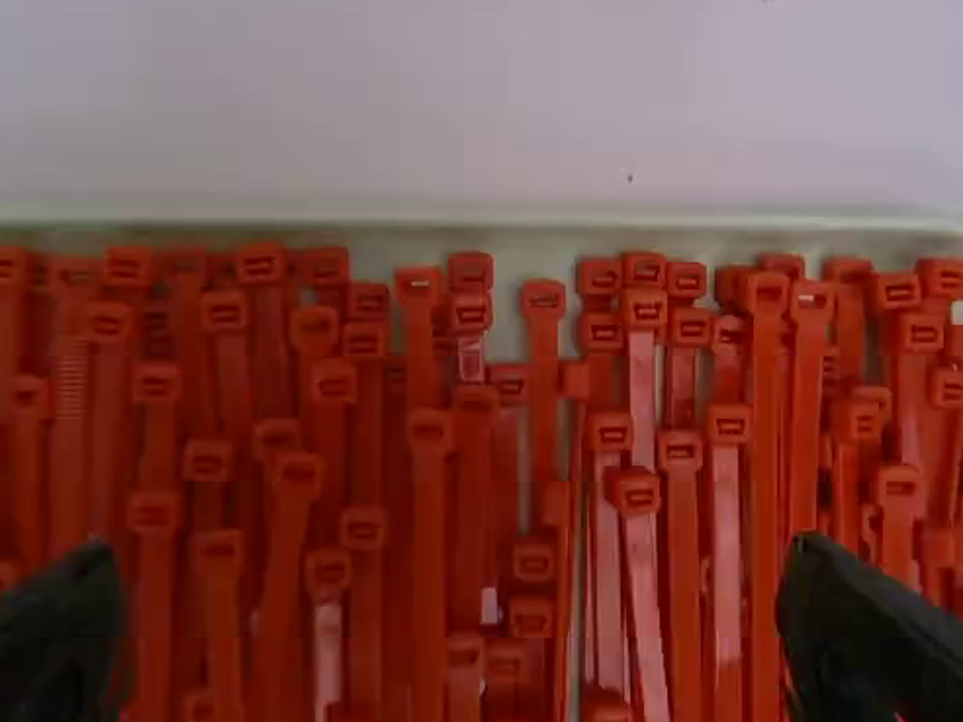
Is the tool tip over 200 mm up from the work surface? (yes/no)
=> no
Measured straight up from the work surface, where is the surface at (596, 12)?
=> Its height is 0 mm.
